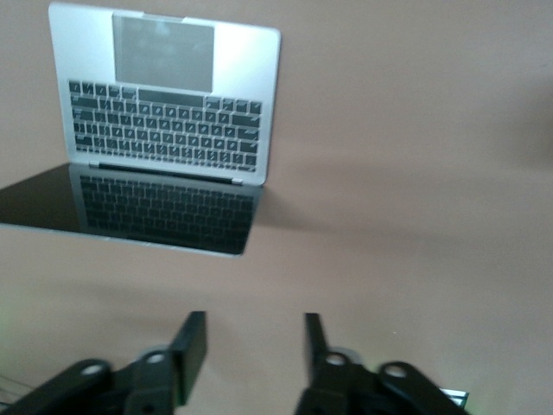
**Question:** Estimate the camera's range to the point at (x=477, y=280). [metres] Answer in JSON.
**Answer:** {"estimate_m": 0.555}

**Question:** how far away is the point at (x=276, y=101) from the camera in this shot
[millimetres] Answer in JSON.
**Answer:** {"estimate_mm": 468}

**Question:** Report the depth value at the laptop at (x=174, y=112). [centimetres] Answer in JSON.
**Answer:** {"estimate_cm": 47.3}

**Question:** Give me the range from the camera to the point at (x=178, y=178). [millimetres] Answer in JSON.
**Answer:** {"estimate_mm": 504}

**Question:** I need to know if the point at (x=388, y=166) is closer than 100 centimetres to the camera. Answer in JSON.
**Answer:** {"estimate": true}

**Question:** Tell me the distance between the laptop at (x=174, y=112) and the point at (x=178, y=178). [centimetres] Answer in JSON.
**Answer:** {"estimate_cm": 9.6}

